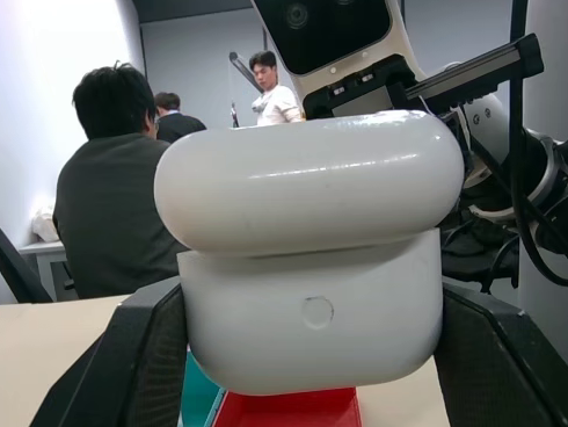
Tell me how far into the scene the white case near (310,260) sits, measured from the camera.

0.085m

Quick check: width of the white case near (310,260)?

0.051m

